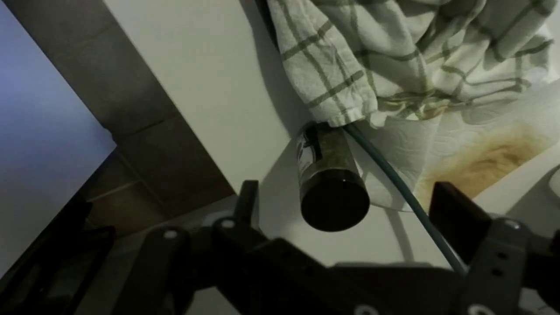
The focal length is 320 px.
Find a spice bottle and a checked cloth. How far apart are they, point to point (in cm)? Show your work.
Spice bottle: at (330, 175), depth: about 20.7 cm
Checked cloth: at (393, 57), depth: about 20.4 cm
Offset in the image plane: about 8.5 cm
Depth offset = 20.7 - 20.4 = 0.3 cm
Straight-line distance = sqrt(offset in the image plane^2 + depth offset^2) = sqrt(8.5^2 + 0.3^2) = 8.5 cm
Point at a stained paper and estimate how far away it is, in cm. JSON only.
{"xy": [498, 157], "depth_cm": 29.3}
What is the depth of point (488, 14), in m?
0.221
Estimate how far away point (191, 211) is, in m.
1.248
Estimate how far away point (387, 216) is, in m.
0.335
